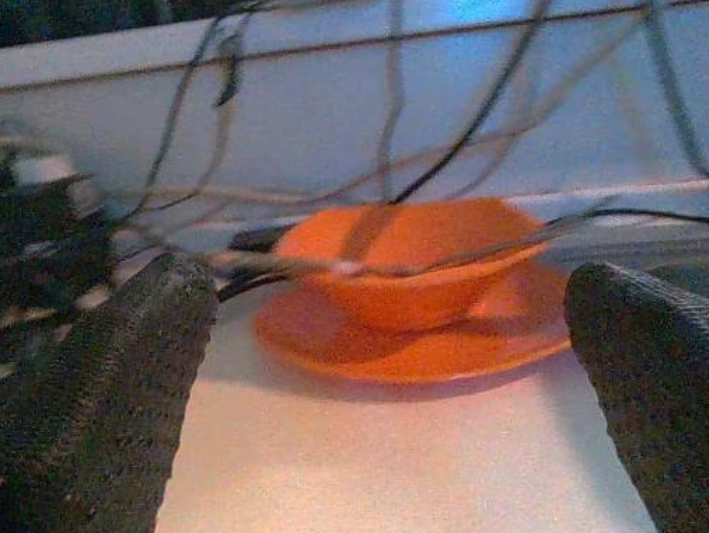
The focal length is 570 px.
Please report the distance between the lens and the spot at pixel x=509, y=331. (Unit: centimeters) 37.0 centimeters.
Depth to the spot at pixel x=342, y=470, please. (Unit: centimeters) 27.8 centimeters.
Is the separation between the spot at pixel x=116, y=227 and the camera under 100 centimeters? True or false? True.
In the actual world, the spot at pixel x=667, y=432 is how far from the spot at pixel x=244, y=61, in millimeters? 538 millimeters.
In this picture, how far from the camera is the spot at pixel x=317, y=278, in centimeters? 33.7 centimeters.
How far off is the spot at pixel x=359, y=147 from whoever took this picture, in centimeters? 55.2 centimeters.
